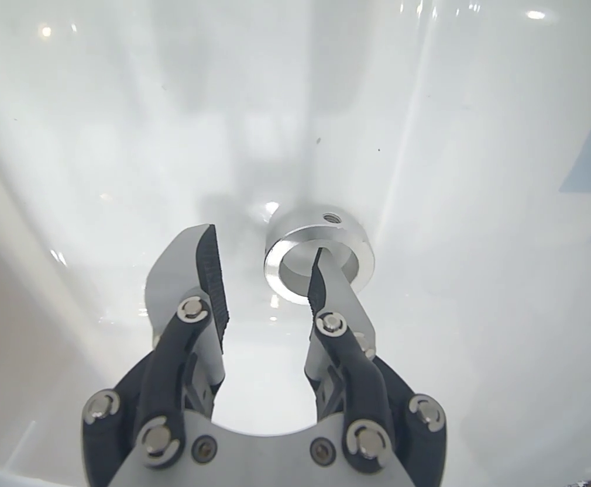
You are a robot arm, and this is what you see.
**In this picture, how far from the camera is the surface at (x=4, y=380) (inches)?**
4.7

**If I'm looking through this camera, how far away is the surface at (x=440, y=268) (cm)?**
15.3

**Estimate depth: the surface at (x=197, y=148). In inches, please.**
4.4

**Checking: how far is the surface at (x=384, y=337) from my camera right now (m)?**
0.188

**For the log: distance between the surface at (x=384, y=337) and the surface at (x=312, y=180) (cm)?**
12.1

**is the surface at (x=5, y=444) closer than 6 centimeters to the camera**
nope

